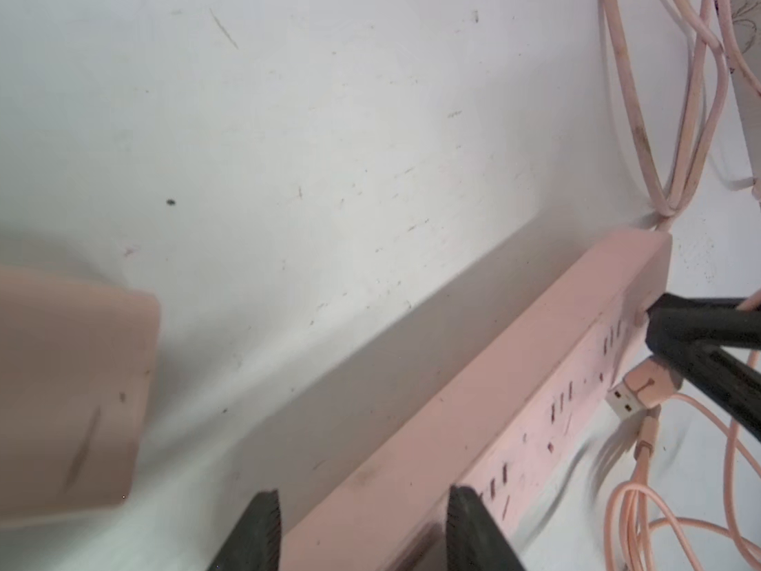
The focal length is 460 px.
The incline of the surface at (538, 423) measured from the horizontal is 14°.
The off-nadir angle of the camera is 38°.
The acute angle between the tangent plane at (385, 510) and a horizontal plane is 73°.
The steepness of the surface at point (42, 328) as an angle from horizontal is 2°.
